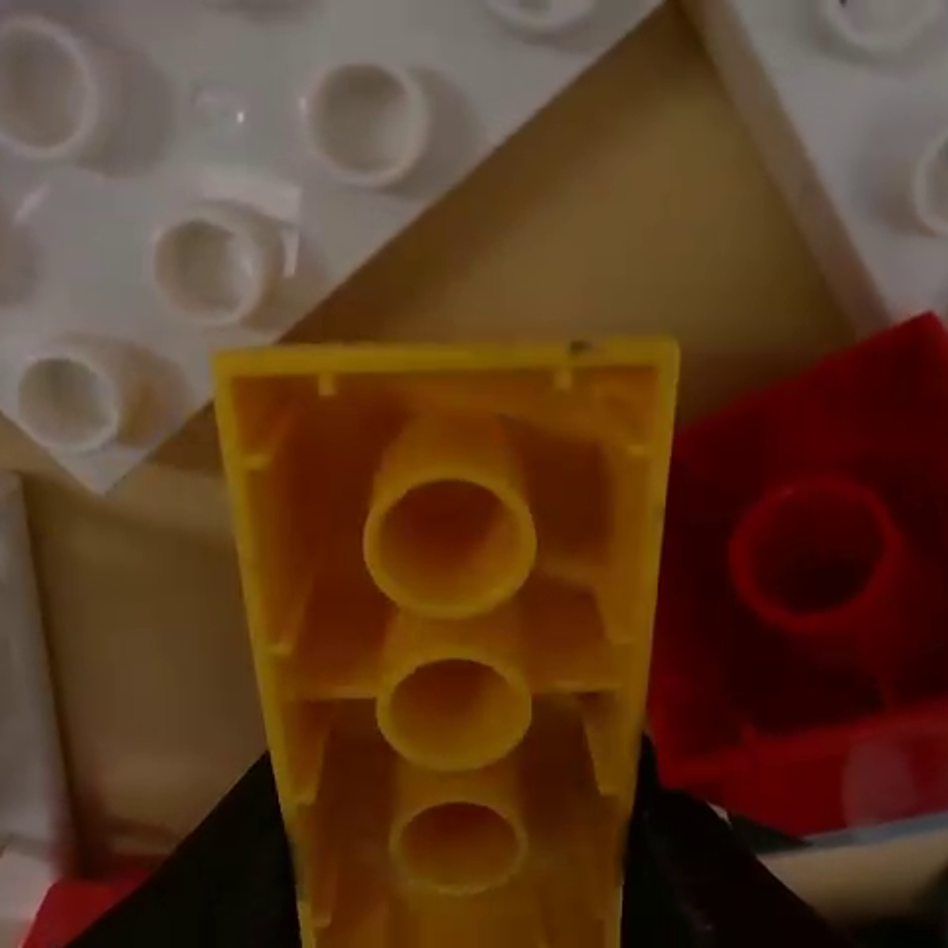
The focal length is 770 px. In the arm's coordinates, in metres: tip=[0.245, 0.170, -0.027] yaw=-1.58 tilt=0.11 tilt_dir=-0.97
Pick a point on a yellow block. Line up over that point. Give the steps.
Yellow block: pixel (457, 593)
Going straight down, the gripper lands at: (457, 761)
Gap right in the picture ≈ -0.002 m
Gap up in the picture ≈ 0.034 m
Picture right, in the arm's axes = (cos(yaw), sin(yaw)) = (cos(-1.58), sin(-1.58)) = (-0.009, -1.000)
Picture up, in the arm's axes = (-sin(yaw), cos(yaw)) = (1.000, -0.009)
Move = gap right * picture right + gap up * picture up = -0.002 * (-0.009, -1.000) + 0.034 * (1.000, -0.009) = (0.034, 0.002) m
Target = tip + move = (0.245, 0.170) + (0.034, 0.002) = (0.279, 0.172) m
Distance to move = sqrt(0.034^2 + 0.002^2) = 0.034 m
Already lined up (within 0.02 m)? 0.034 >= 0.02, so no
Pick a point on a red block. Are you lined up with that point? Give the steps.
Red block: pixel (832, 575)
Going straight down, the gripper lands at: (457, 761)
Gap right in the picture ≈ 0.033 m
Gap up in the picture ≈ 0.032 m
Picture right, in the arm's axes = (cos(yaw), sin(yaw)) = (cos(-1.58), sin(-1.58)) = (-0.009, -1.000)
Picture up, in the arm's axes = (-sin(yaw), cos(yaw)) = (1.000, -0.009)
Move = gap right * picture right + gap up * picture up = 0.033 * (-0.009, -1.000) + 0.032 * (1.000, -0.009) = (0.032, -0.033) m
Target = tip + move = (0.245, 0.170) + (0.032, -0.033) = (0.277, 0.137) m
Distance to move = sqrt(0.032^2 + (-0.033)^2) = 0.046 m
Lined up (within 0.02 m)? 0.046 >= 0.02, so no
